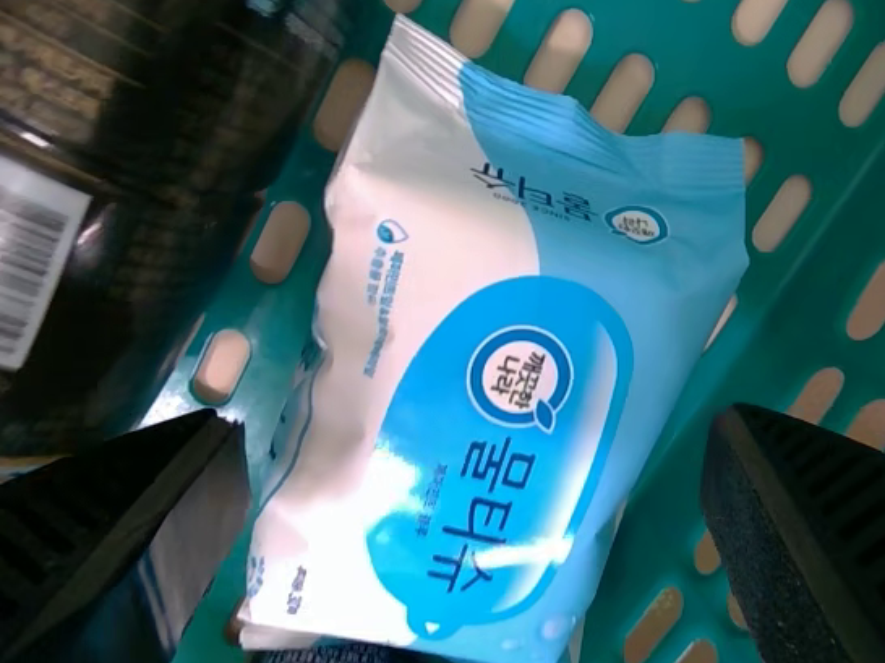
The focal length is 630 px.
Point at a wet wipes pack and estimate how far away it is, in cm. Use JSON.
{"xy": [535, 269], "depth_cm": 11.6}
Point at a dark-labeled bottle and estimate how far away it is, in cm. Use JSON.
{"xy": [153, 104], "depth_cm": 9.0}
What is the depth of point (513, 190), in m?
0.12
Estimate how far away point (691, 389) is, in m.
0.18
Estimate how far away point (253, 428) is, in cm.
17.4
